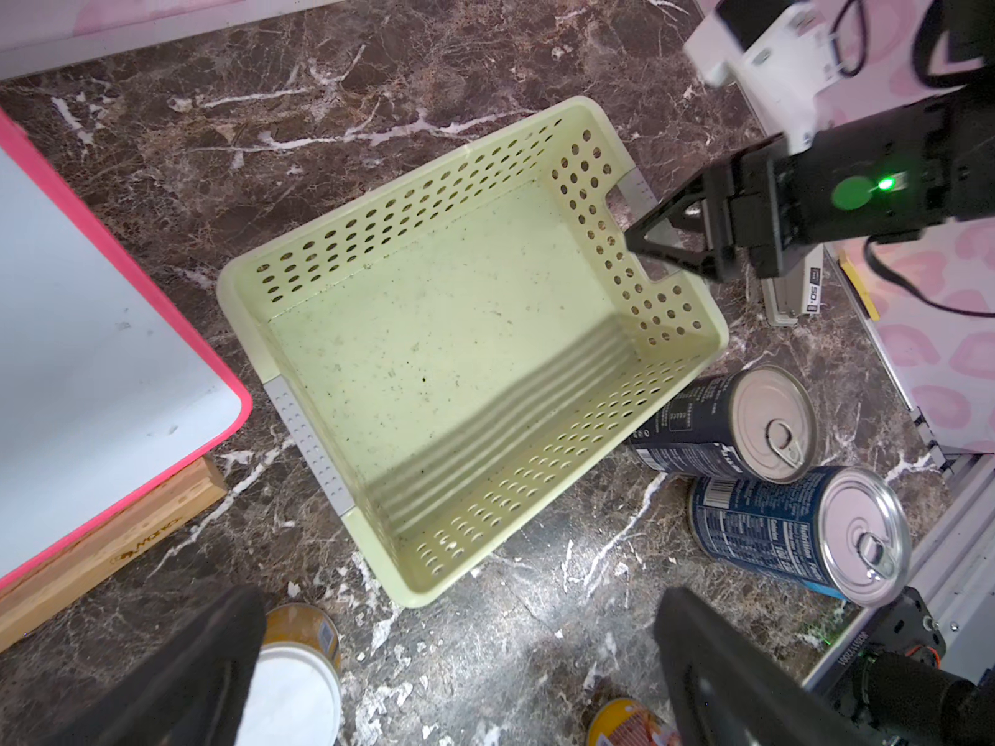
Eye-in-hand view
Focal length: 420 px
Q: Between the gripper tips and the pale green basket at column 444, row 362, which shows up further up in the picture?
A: The pale green basket at column 444, row 362.
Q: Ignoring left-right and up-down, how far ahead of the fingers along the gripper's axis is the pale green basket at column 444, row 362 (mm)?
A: 244 mm.
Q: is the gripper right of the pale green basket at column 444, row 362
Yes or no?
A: Yes.
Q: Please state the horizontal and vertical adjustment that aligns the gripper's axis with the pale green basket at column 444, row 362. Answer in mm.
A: Left by 12 mm; down by 58 mm.
